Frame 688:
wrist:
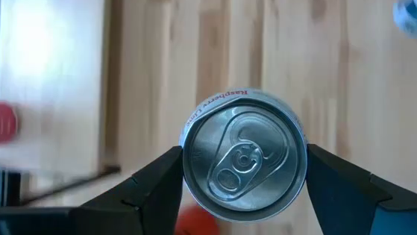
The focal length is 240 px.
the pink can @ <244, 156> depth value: 0.100 metres.
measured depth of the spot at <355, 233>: 0.068 metres.
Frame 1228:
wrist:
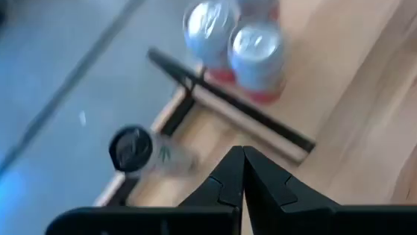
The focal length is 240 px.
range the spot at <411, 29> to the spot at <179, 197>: 0.460 metres.
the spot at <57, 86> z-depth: 1.710 metres.
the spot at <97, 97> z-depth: 1.581 metres.
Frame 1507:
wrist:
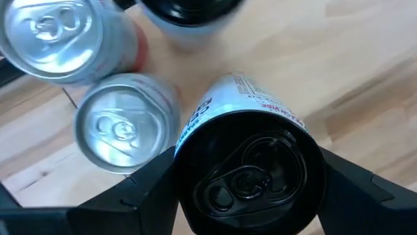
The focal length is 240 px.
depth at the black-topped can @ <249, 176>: 0.082 metres.
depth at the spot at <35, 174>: 0.313 metres.
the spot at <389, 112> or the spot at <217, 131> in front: The spot at <217, 131>.
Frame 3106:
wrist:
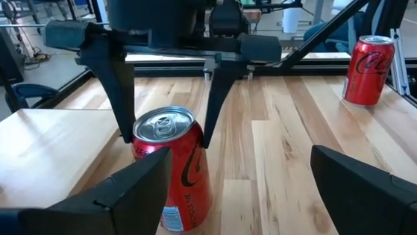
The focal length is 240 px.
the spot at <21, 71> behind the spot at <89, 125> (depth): 2.714 metres.
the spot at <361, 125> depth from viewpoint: 0.401 metres.
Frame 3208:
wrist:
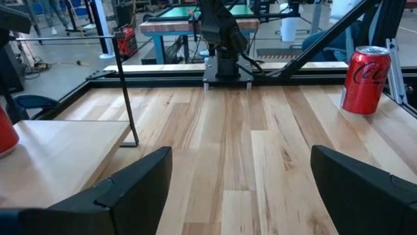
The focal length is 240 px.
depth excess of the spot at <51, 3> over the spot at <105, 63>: 0.607 metres.
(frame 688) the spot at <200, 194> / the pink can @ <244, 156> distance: 0.026 metres.
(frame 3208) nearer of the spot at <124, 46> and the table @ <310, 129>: The table @ <310, 129>.
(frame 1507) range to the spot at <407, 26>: 0.265 metres.
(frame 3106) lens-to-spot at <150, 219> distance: 0.084 metres.
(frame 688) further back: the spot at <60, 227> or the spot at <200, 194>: The spot at <200, 194>.
